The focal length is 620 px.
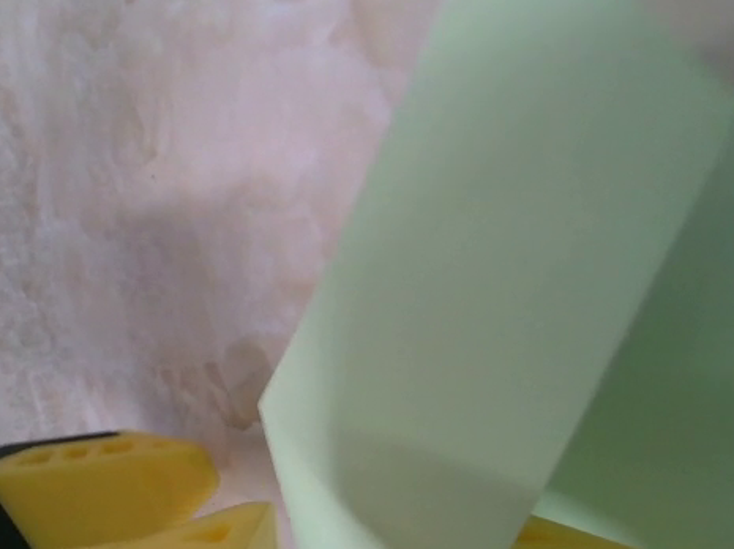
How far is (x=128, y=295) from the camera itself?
0.223 meters

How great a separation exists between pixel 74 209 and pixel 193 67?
11.6cm

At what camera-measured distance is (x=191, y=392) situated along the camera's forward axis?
198 millimetres

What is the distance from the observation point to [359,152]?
12.1 cm

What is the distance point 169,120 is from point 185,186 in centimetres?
1.9

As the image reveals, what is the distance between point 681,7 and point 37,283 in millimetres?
318

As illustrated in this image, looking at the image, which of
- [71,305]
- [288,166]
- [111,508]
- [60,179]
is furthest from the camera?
[71,305]

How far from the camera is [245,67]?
143 millimetres

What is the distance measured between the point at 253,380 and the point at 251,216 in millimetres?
45

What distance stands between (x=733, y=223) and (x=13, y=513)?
0.585 feet

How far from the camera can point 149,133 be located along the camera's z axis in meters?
0.186

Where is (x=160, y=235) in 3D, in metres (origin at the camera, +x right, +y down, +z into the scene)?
(-0.064, -0.012, 0.194)

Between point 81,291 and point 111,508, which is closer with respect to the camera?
point 111,508

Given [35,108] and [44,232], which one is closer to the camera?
[35,108]

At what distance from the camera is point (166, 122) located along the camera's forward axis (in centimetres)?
17.7

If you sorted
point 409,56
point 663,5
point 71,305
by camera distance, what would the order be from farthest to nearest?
1. point 71,305
2. point 409,56
3. point 663,5

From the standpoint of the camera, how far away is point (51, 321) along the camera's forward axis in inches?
12.12

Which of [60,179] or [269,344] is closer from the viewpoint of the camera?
[269,344]

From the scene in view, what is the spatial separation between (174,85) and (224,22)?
3.1 cm

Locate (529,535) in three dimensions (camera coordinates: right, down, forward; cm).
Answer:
(2.1, 3.3, 7.7)

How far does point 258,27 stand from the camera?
137 mm

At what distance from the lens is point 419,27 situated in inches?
4.13

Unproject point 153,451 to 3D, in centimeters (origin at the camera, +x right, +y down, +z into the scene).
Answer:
(-5.9, 4.9, 17.1)
